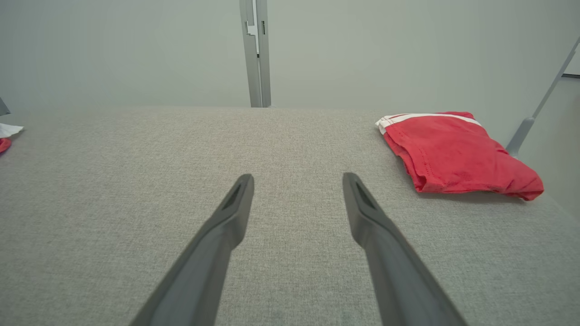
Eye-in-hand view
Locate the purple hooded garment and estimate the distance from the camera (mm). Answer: There isn't a purple hooded garment in this view.
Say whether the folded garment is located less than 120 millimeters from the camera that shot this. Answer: no
